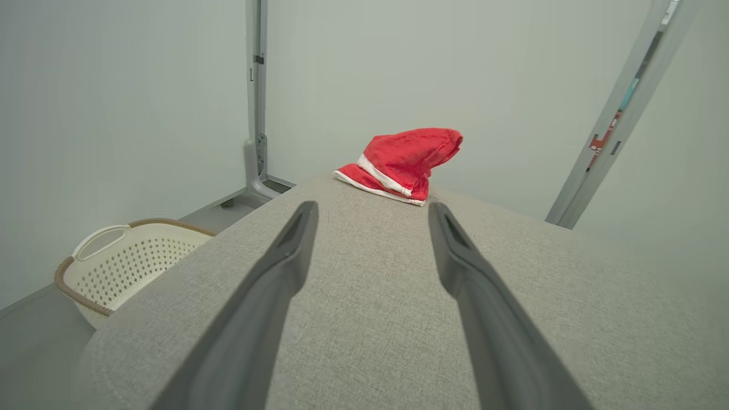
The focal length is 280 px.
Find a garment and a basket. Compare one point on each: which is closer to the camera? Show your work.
Garment: at (401, 162), depth ≈ 44.4 cm
Basket: at (122, 259), depth ≈ 60.1 cm
Depths: 44.4 < 60.1
Answer: garment
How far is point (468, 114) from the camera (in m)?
0.738
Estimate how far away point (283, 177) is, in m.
1.060
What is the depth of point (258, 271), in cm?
7.6
